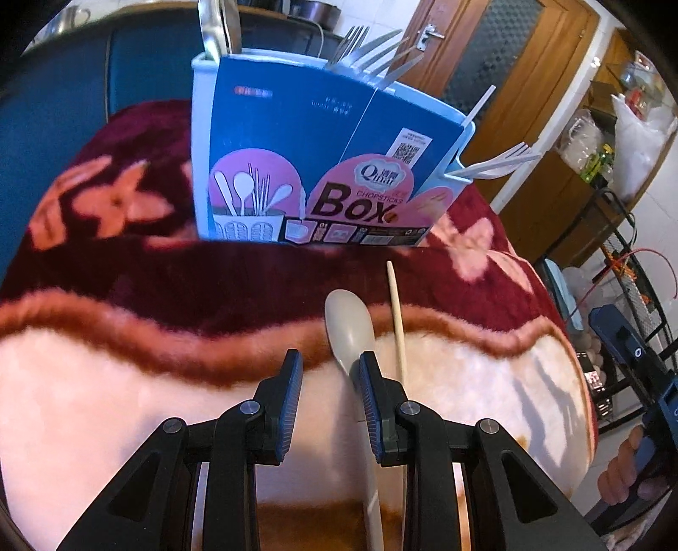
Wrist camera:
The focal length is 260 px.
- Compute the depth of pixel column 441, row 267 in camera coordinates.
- 20.5 cm
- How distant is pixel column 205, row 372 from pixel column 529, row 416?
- 22.4 cm
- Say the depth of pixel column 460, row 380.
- 14.6 cm
